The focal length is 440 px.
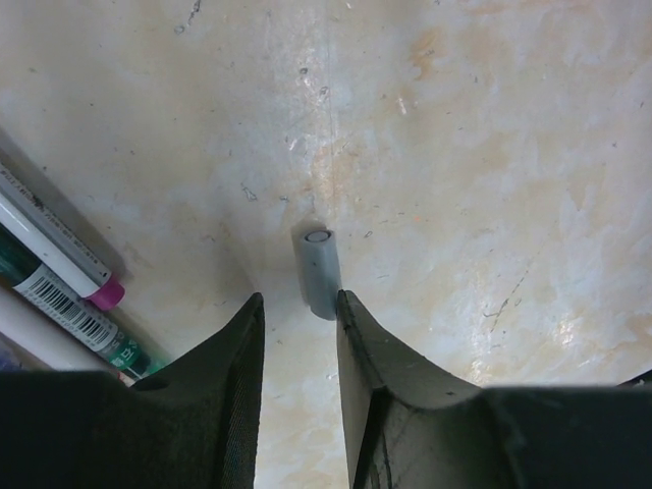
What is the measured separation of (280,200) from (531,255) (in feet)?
0.395

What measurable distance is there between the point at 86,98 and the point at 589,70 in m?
0.175

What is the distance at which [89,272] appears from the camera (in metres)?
0.117

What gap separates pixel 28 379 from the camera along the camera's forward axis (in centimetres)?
3.3

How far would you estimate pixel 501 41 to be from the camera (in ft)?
0.497

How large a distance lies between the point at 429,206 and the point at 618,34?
97 mm

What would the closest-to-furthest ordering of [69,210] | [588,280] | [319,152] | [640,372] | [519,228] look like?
1. [69,210]
2. [319,152]
3. [519,228]
4. [588,280]
5. [640,372]

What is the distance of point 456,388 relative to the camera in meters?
0.041

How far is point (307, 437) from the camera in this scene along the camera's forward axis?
189 millimetres

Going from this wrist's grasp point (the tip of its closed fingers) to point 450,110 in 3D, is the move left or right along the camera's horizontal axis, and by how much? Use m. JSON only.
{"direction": "right", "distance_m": 0.051}

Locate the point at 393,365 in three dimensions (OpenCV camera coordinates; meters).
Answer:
(0.013, 0.023, 0.085)

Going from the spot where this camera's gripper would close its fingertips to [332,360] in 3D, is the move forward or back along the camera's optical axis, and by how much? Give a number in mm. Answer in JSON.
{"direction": "forward", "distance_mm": 28}

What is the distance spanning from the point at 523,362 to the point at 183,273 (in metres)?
0.177

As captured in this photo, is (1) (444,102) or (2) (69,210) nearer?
(2) (69,210)

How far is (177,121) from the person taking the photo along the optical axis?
0.121 metres

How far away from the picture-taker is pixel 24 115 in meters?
0.106

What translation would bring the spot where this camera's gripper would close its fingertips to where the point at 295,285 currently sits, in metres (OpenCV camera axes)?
(-0.003, -0.005, 0.008)

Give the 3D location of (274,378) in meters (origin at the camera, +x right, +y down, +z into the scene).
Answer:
(-0.020, 0.052, 0.169)

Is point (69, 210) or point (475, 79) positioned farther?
point (475, 79)

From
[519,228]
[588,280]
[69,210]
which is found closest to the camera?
[69,210]

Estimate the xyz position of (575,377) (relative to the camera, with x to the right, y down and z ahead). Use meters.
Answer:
(0.139, 0.074, 0.252)

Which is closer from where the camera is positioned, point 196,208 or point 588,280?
point 196,208

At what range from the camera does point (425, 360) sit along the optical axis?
3.56 inches

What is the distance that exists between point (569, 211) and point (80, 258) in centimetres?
19.2

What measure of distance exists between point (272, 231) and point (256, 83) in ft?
0.153

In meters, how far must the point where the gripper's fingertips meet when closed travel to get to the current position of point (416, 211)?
0.054

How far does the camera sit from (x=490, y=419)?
1.53 inches
